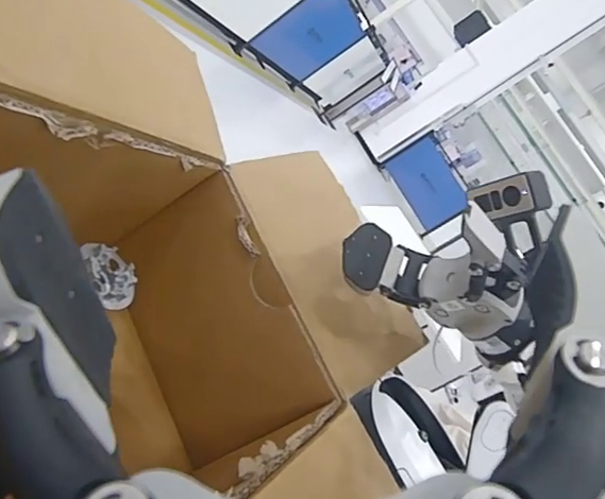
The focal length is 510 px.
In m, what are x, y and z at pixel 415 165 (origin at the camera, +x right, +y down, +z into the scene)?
(1.457, -1.085, 6.459)

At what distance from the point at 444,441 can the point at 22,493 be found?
2182mm

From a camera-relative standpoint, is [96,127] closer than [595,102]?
Yes

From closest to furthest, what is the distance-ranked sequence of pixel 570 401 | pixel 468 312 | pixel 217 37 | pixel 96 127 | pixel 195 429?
1. pixel 570 401
2. pixel 96 127
3. pixel 468 312
4. pixel 195 429
5. pixel 217 37

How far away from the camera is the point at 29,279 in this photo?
8.7cm

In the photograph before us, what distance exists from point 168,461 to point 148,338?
10.6 centimetres

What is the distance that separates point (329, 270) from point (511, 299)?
0.574ft

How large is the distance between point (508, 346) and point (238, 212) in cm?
24.8

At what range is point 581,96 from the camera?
6362mm

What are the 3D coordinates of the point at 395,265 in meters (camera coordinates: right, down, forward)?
(0.077, 0.013, 0.425)

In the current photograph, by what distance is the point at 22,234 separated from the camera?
92 mm

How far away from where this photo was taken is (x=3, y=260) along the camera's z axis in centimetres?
8.2

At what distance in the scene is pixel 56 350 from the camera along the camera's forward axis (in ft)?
0.275

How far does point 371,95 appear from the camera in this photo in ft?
20.820

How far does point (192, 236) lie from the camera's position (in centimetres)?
46.2

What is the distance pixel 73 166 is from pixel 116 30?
108 mm

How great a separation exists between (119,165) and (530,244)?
345mm

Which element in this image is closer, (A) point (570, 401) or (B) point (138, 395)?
(A) point (570, 401)

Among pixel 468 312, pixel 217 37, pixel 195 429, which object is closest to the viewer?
pixel 468 312

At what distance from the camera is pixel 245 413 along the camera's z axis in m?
0.443

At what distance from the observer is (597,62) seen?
6180mm

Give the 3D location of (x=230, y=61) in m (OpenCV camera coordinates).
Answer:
(-0.591, -1.553, 4.037)

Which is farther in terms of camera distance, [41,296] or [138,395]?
[138,395]
